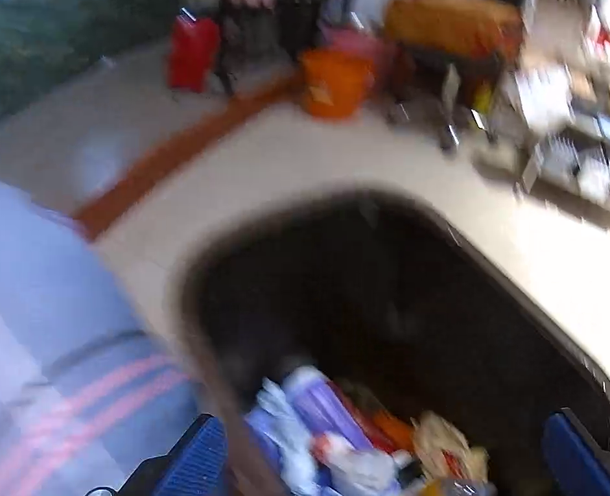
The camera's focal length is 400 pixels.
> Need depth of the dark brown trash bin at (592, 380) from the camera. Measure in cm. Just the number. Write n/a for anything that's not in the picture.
21.3
